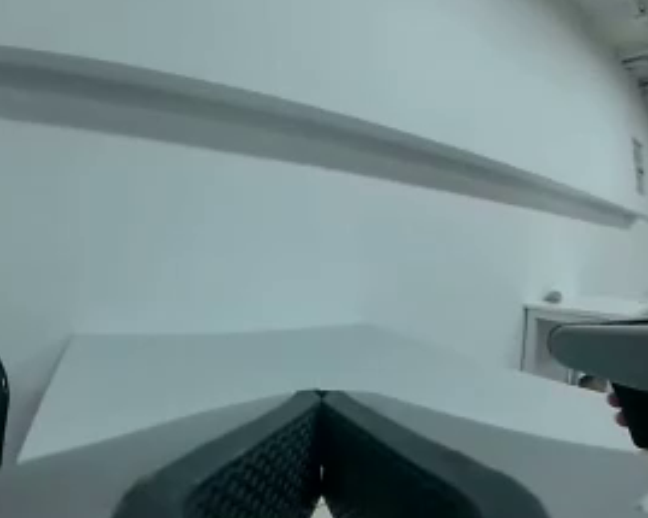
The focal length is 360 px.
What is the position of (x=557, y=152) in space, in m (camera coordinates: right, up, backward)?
(1.357, 0.586, -1.832)

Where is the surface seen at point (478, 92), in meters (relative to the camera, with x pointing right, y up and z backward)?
(0.695, 0.731, -1.443)

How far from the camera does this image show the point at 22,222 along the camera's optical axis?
78.5cm

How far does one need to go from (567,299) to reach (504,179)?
96.9cm

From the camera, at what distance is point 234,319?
3.617ft

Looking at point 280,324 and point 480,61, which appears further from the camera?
point 480,61

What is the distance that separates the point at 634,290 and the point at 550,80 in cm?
256.8

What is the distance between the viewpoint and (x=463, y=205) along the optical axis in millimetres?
1599

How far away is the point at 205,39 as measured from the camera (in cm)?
85.7

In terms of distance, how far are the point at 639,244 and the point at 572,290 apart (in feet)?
5.997

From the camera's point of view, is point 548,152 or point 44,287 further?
point 548,152

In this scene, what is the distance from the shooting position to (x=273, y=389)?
27.20 inches

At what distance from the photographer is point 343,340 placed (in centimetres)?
110.6

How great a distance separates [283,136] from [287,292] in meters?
0.518

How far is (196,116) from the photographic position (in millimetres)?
997

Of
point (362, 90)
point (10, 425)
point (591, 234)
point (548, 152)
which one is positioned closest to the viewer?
point (10, 425)

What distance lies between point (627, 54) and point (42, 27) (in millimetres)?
4413

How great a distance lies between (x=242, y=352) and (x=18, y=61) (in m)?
0.964

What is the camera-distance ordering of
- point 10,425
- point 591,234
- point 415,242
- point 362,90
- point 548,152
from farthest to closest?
point 591,234, point 548,152, point 415,242, point 362,90, point 10,425

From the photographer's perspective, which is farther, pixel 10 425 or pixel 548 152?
pixel 548 152

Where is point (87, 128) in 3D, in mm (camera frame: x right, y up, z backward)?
(-650, 344, -848)

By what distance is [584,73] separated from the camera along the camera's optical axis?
6.992ft

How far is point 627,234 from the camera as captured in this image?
2.855m
